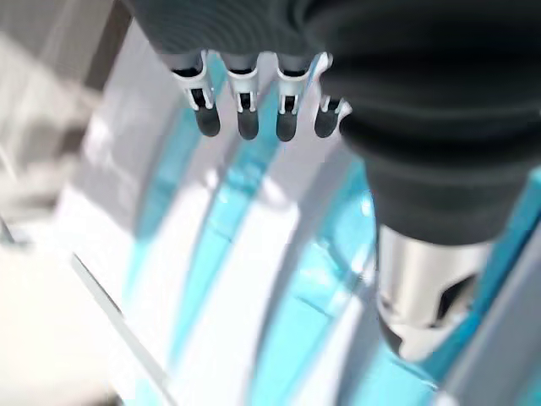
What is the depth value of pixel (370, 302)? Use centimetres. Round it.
17 cm
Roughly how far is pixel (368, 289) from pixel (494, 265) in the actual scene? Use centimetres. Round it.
7 cm
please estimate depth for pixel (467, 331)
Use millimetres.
147 mm
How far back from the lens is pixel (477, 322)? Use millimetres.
146 mm
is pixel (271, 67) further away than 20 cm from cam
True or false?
True
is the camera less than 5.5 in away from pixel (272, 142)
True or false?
False
